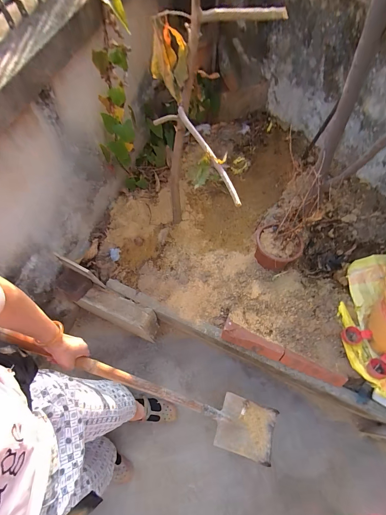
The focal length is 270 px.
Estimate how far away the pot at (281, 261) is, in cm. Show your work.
Edge pixels: (255, 248), (303, 248)
Physical size: about 19.6 cm
Apparent size = 303 - 255 = 48 px
Distance = focal length * physical size / apparent size = 270 * 19.6 / 48 = 110.2 cm
